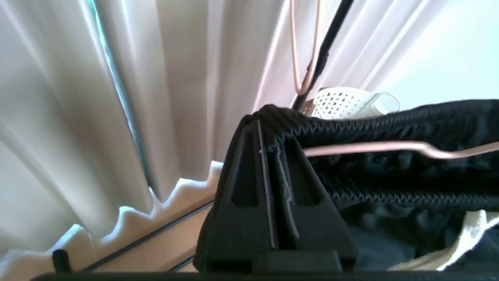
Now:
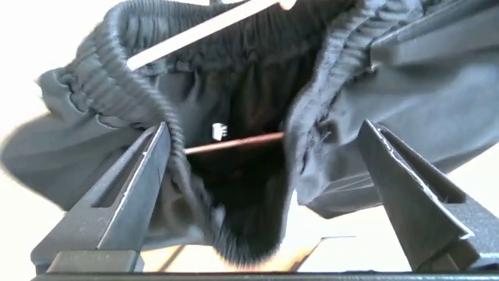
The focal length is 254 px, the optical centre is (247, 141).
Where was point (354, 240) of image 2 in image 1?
out of view
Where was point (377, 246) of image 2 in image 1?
out of view
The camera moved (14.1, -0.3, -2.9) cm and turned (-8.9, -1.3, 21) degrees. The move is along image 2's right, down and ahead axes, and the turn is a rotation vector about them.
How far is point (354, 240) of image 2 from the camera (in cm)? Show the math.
In image 1: out of view, so can't triangulate
Estimated depth ≈ 81.3 cm
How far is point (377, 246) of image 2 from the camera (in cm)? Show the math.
In image 1: out of view, so can't triangulate
Estimated depth ≈ 80.3 cm
